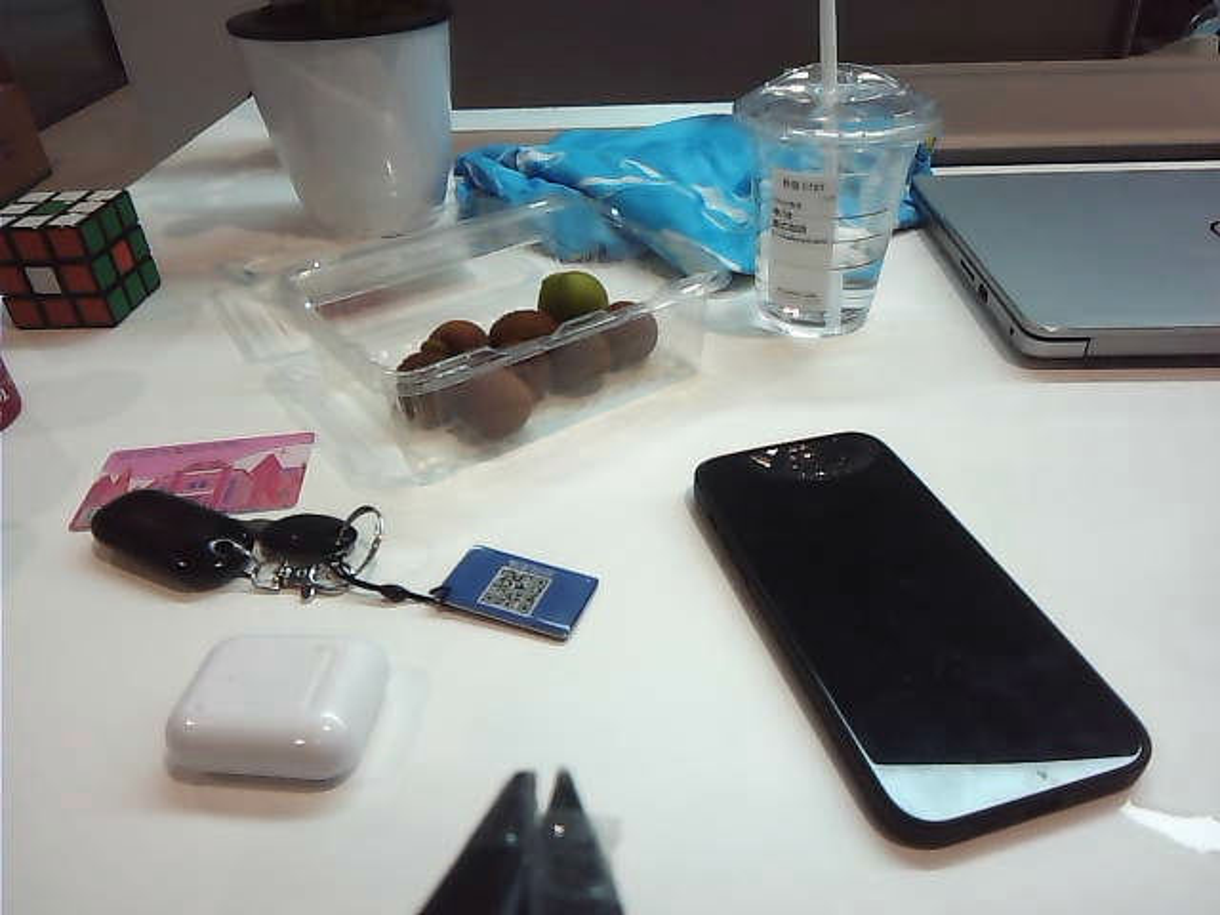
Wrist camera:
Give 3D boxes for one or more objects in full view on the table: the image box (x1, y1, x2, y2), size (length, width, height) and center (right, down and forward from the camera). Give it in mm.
1. white earbud case: [166, 635, 389, 780]; [52, 38, 22]; [-92, 73, 250] mm

